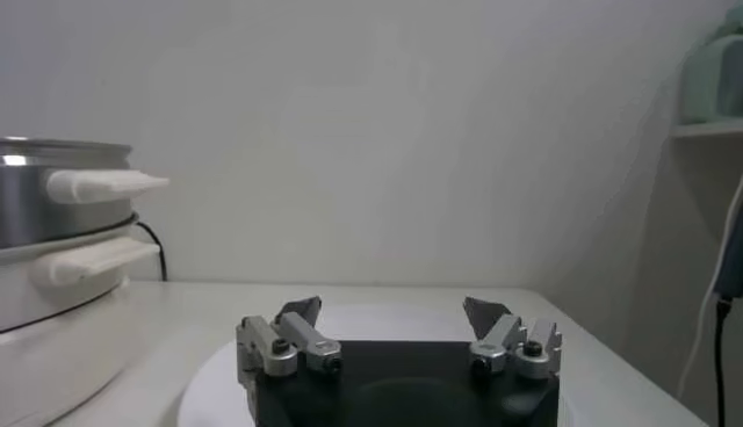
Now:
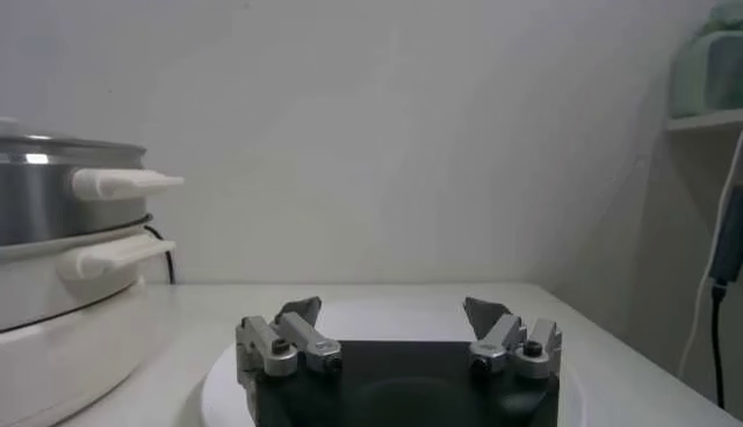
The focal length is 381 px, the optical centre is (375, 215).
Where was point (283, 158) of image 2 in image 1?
[279, 156]
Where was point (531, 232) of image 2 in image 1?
[531, 238]
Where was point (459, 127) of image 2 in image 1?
[460, 128]
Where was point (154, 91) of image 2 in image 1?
[149, 84]
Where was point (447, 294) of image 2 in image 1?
[446, 297]
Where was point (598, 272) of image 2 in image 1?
[599, 280]
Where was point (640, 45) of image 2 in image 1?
[650, 48]
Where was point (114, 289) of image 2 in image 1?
[93, 294]
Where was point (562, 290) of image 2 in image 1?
[561, 297]
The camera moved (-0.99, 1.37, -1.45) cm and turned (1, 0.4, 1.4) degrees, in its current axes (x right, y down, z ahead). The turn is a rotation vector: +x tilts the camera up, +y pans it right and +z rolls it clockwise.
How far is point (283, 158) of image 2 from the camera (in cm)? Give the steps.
Same point in image 1: (279, 156)
Lens distortion: small
Without the rotation = (279, 156) rotated by (-1, -0.4, -1.4) degrees = (275, 165)
Shift in x = 275 - 283 = -8 px, too small to triangulate
Depth ~ 64.0 cm
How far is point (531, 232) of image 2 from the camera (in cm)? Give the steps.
Same point in image 1: (531, 238)
Lens distortion: small
Without the rotation = (531, 238) rotated by (-1, -0.4, -1.4) degrees = (529, 241)
Shift in y = 241 - 232 = 9 px, too small to triangulate
Depth ~ 67.7 cm
